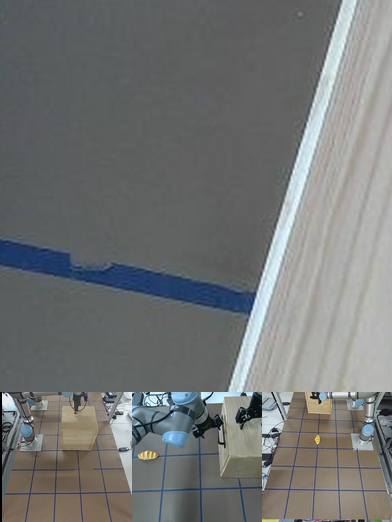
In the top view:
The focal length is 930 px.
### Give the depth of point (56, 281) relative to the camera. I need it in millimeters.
369 millimeters

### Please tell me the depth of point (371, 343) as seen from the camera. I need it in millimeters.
286 millimeters

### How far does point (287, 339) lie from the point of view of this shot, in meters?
0.350 meters

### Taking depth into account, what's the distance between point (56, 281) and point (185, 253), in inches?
2.0 inches

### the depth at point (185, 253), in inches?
15.0 inches

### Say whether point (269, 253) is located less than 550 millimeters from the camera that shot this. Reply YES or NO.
YES

